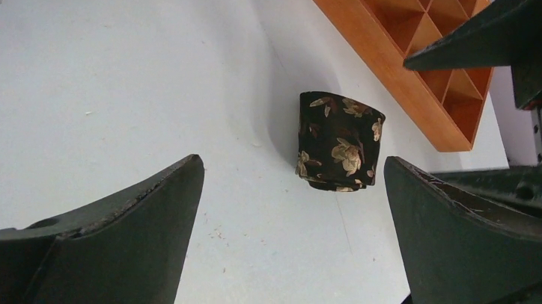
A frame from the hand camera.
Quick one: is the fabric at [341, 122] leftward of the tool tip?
No

